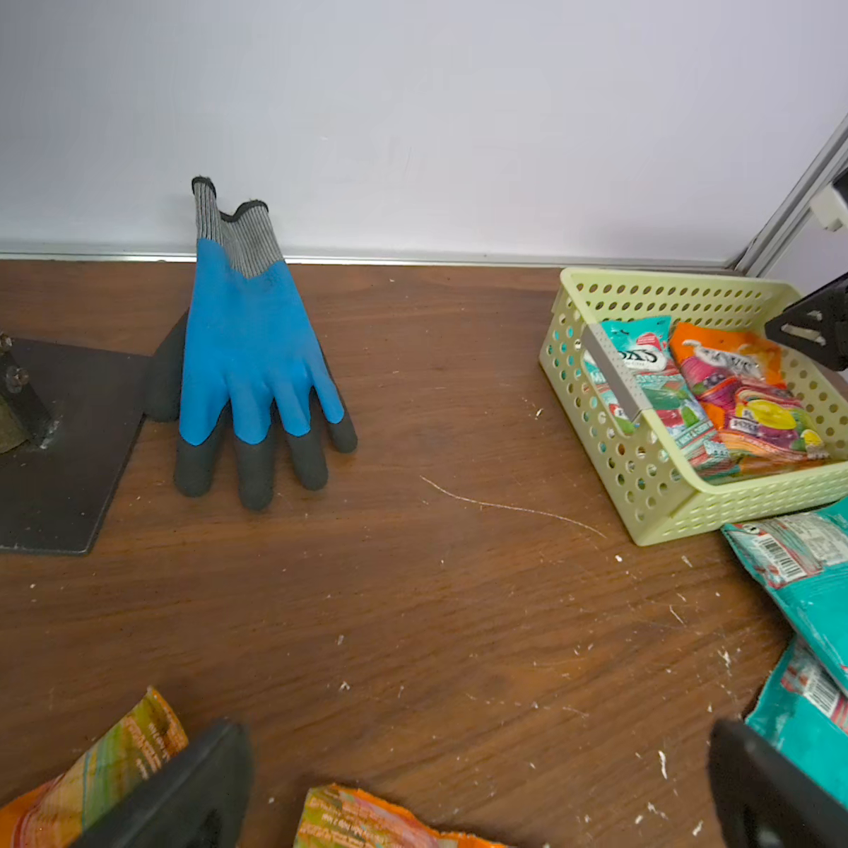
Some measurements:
How far forward must the end effector still travel before its fingertips draw level with the orange packet at pixel (373,818), in inches?
=> 2.4 inches.
In the image, to point at the orange packet at pixel (373,818), up or down for the end effector?
=> Down.
What lateral correction lines the TCP up with the orange packet at pixel (373,818), in inches?
=> Left: 1.8 inches.
